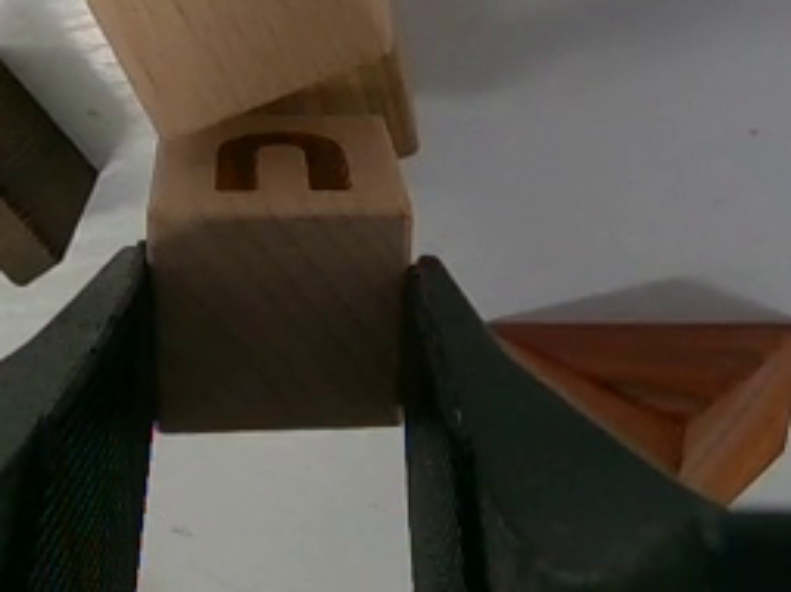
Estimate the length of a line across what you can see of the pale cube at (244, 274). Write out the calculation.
Physical size ≈ 2.8 cm
Edge pixels: (154, 274), (403, 274)
Size in pixels = 403 - 154 = 249 px
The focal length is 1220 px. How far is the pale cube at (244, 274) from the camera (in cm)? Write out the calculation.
Distance = focal length * physical size / size in pixels = 1220 * 2.8 / 249 = 13.7 cm
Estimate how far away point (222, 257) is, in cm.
13.6
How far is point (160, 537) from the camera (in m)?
0.064
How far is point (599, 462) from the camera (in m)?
0.081
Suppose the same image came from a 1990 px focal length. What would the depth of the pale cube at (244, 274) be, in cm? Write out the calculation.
Distance = focal length * physical size / size in pixels = 1990 * 2.8 / 249 = 22.4 cm
